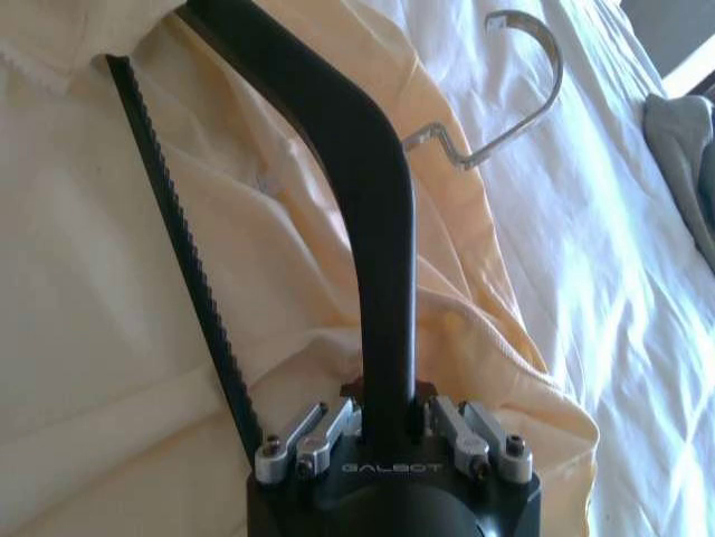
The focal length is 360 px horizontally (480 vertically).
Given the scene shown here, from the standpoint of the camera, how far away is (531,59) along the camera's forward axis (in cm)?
51.6

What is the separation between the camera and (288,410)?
0.620 ft

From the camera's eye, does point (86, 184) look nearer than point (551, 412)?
Yes

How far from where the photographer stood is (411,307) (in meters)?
0.171

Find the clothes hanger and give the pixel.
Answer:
(369, 201)

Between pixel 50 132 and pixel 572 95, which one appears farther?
pixel 572 95

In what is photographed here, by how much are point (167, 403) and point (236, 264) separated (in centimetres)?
6.5

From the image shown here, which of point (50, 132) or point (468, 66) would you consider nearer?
point (50, 132)

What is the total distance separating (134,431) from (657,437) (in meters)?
0.449

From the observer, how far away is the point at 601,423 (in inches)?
12.96

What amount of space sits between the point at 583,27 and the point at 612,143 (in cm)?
23.5

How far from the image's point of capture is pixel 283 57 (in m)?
0.172

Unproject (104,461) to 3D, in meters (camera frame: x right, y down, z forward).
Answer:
(-0.105, 0.057, 0.146)

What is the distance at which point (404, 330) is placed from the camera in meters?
0.169

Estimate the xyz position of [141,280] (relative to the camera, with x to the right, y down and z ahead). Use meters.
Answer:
(-0.108, 0.002, 0.176)

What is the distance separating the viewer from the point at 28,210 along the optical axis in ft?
0.539

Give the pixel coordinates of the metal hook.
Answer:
[554, 62]

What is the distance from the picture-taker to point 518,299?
320mm
